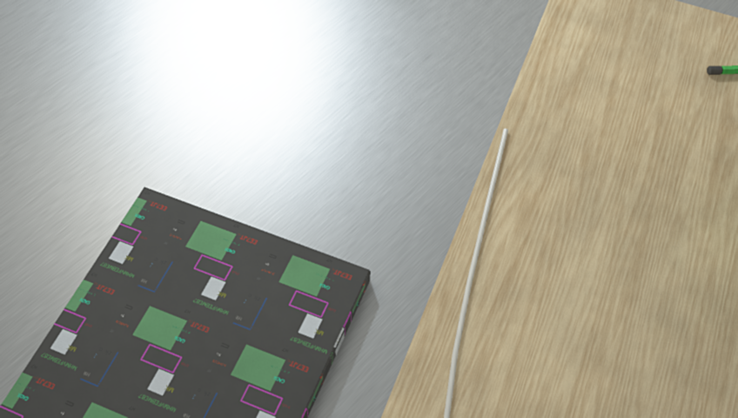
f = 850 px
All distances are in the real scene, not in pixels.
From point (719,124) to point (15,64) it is 53.0 centimeters.
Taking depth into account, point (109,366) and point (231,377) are 7.4 centimeters apart.
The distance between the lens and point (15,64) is 65.2 centimeters.
